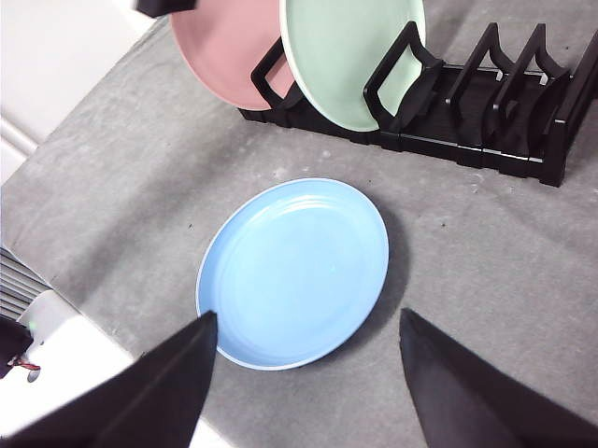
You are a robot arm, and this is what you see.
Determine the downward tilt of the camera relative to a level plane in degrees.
49
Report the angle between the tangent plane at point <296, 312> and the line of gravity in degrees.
87
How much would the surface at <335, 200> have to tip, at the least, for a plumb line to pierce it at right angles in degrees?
40
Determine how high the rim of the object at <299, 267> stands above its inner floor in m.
0.02
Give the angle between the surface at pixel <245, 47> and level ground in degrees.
66
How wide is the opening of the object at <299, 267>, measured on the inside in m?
0.19
